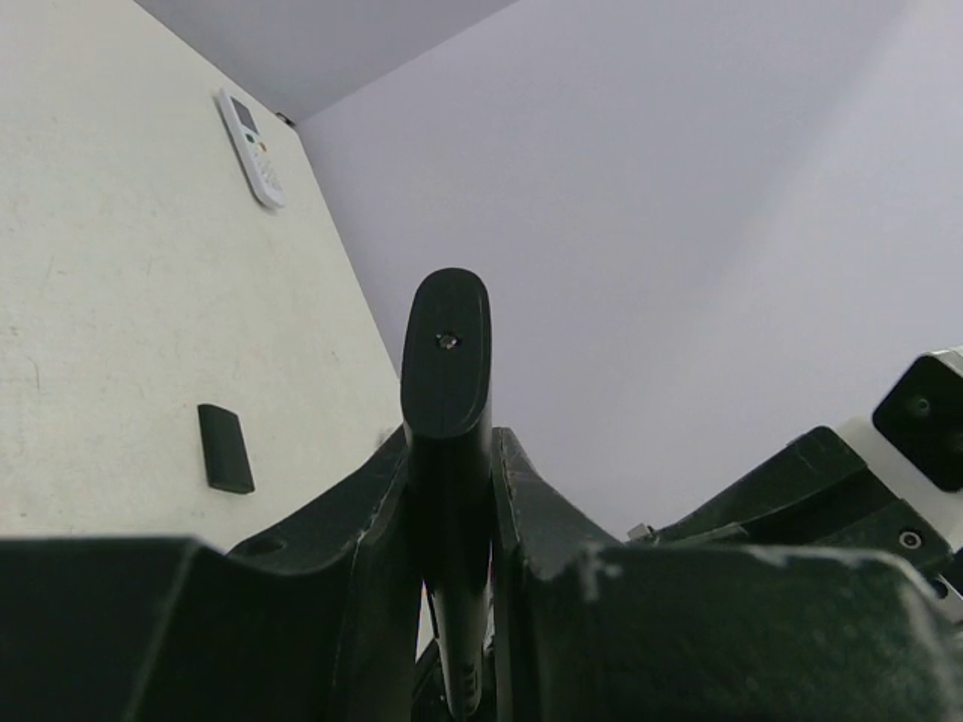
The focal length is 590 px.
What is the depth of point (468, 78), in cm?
88.1
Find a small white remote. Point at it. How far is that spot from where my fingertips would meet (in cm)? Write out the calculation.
Where the fingertips would meet: pixel (458, 435), depth ≈ 14.9 cm
Small white remote: pixel (246, 136), depth ≈ 65.3 cm
Forward = object depth - fingertip depth = 65.3 - 14.9 = 50.4 cm
Right of the fingertips ≈ -25.3 cm
Down from the fingertips ≈ -27.5 cm
Distance = √(forward² + right² + down²) = √(50.4² + (-25.3)² + (-27.5)²) = 62.7 cm
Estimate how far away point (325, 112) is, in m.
0.93
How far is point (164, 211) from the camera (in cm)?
47.7
